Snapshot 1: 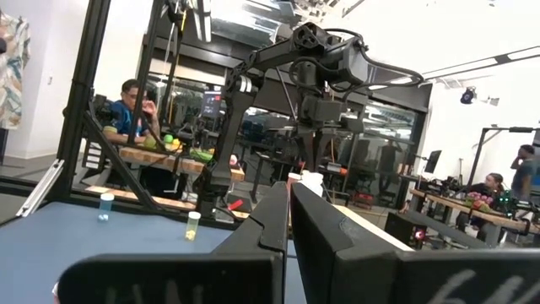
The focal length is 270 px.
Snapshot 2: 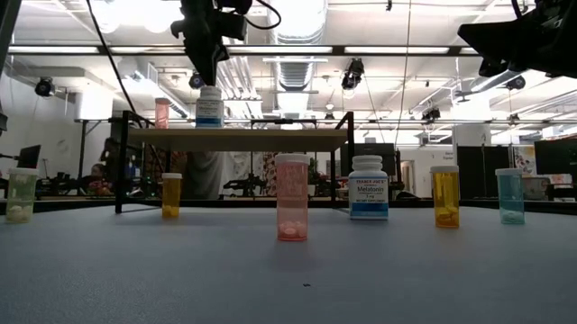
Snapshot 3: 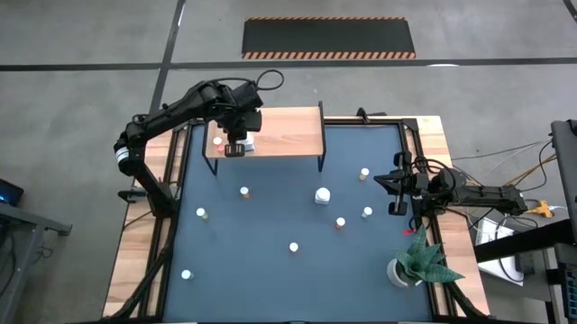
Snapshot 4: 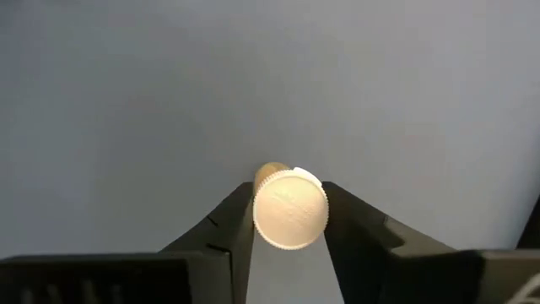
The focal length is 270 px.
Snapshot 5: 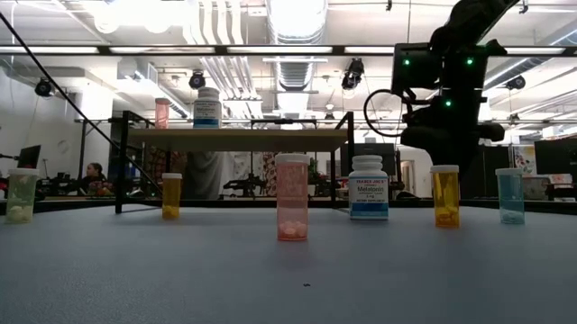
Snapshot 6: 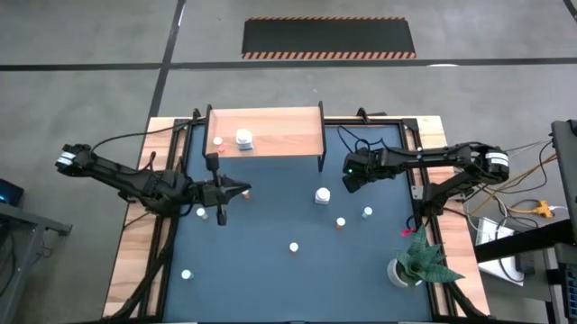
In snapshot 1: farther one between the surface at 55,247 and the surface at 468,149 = surface at 468,149
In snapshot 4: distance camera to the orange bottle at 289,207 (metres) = 0.09
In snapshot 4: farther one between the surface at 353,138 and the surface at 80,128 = surface at 353,138
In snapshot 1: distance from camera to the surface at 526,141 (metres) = 3.60
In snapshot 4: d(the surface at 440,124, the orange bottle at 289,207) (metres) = 0.14
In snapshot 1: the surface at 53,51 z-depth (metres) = 3.41
